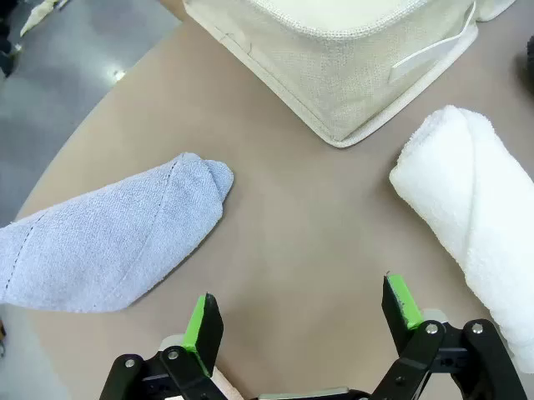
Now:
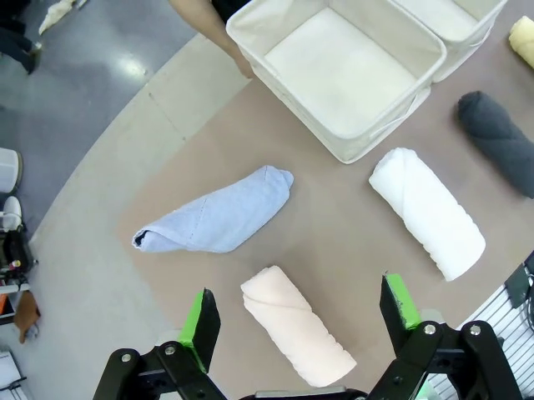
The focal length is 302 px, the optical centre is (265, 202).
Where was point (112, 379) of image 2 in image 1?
on the gripper
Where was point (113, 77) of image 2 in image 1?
[85, 79]
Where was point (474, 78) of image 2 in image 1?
out of view
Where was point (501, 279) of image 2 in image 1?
out of view
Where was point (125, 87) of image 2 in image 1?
[97, 89]
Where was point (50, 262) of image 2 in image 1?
hidden
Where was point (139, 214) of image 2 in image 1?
hidden
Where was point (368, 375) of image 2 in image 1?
out of view
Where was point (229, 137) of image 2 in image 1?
[137, 110]
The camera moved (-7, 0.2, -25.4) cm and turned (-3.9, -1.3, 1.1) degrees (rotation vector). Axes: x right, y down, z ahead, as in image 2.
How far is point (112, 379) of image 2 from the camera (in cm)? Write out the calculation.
Same point in image 1: it moves with the camera, so can't triangulate
Depth ≈ 7.9 cm
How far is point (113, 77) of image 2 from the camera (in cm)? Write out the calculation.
Same point in image 1: (85, 79)
Lens distortion: too large to triangulate
Depth ≈ 179.4 cm
